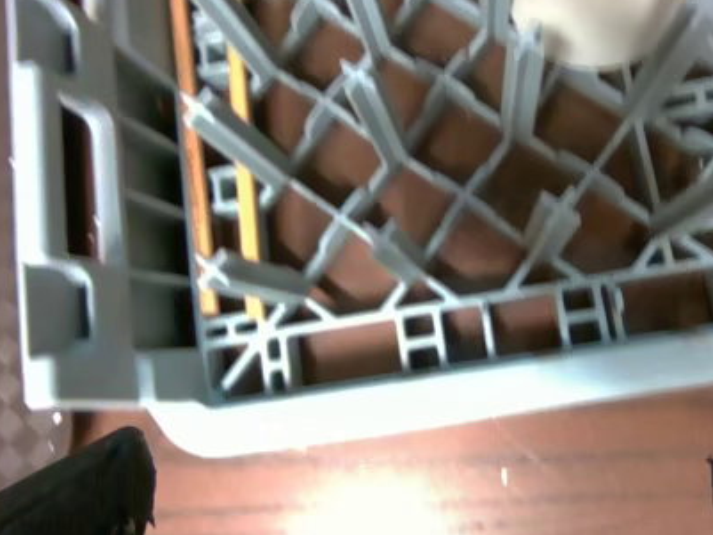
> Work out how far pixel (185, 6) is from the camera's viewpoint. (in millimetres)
284 millimetres.
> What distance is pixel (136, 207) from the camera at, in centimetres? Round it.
That's 24 centimetres.
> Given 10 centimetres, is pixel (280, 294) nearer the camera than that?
No
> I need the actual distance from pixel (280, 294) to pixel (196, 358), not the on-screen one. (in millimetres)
roughly 61 millimetres
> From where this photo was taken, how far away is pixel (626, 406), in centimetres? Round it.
I'd say 24 centimetres.
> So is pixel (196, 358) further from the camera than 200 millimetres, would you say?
Yes
